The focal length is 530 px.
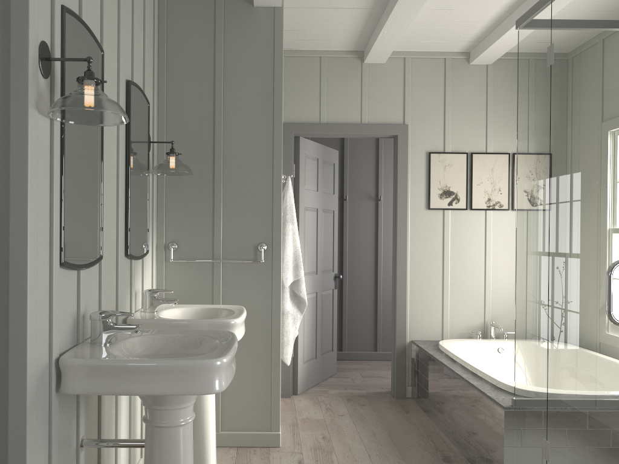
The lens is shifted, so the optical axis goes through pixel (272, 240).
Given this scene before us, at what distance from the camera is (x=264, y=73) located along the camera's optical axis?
326 cm

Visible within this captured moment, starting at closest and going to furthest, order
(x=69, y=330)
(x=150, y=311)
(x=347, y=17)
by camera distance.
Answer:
(x=69, y=330)
(x=150, y=311)
(x=347, y=17)

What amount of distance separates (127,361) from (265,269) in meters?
1.68

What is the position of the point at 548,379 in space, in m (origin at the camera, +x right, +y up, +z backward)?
(1.19, -0.60, -2.31)

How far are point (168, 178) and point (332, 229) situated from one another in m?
2.08

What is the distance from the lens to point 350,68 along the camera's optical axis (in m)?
4.28

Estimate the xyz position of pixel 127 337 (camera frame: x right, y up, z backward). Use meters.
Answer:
(-0.55, -0.37, -2.05)

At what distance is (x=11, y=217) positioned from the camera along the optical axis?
1.48 m

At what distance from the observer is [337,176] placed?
4997 millimetres

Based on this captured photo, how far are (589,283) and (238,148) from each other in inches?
79.0

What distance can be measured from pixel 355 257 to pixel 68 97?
438 centimetres

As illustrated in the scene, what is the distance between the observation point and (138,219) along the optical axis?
2.71 m

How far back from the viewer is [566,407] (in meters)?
2.17

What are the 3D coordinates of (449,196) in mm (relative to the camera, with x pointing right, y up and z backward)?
(1421, 355, -4279)

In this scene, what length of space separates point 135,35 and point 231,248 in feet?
4.26

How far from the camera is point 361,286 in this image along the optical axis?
18.4 ft

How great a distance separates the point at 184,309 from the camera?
115 inches

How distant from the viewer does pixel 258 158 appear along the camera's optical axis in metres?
3.26

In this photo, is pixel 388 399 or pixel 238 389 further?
pixel 388 399

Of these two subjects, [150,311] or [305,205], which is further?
[305,205]

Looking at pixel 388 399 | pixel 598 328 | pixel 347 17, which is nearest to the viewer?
pixel 598 328

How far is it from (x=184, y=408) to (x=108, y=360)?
0.36 meters

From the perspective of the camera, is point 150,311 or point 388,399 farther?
point 388,399
